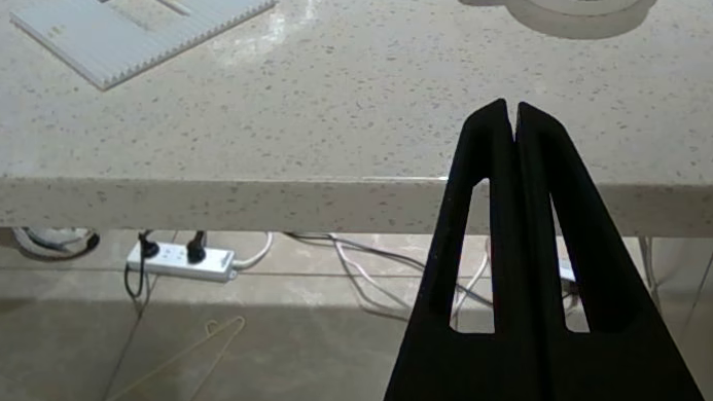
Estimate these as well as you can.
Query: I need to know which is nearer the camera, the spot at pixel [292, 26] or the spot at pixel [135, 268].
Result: spot at pixel [292, 26]
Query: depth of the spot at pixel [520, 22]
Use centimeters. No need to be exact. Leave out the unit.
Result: 44
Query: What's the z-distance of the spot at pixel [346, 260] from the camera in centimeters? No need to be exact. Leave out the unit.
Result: 134
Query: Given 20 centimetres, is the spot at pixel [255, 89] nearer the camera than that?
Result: no
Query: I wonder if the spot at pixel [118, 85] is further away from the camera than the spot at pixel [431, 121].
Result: yes
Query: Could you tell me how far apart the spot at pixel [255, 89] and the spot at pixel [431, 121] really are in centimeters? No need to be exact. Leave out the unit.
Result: 11
